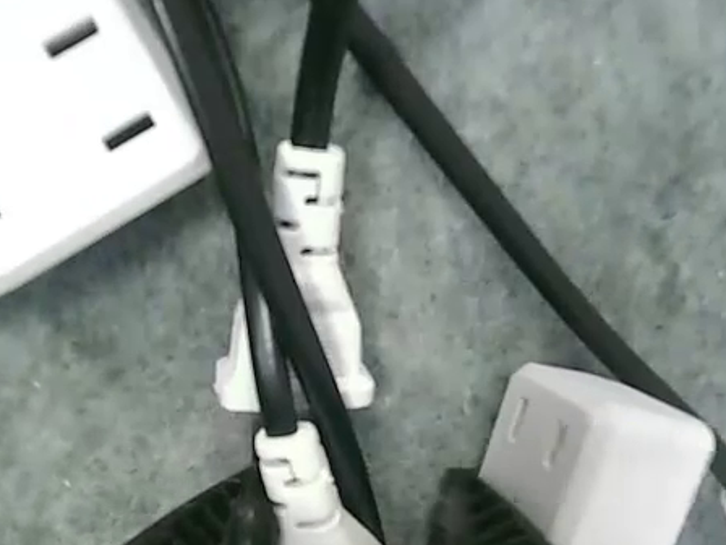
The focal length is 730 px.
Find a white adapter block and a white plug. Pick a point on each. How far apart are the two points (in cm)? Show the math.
White adapter block: pixel (603, 463), depth ≈ 11.2 cm
White plug: pixel (308, 174), depth ≈ 11.3 cm
Difference across the image ≈ 6.3 cm
Depth difference = 11.3 - 11.2 = 0.1 cm
Total distance = √(difference across the image² + depth difference²) = √(6.3² + 0.1²) = 6.3 cm
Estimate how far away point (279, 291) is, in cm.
11.1
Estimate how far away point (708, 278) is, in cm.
14.7
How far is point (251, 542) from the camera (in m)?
0.11
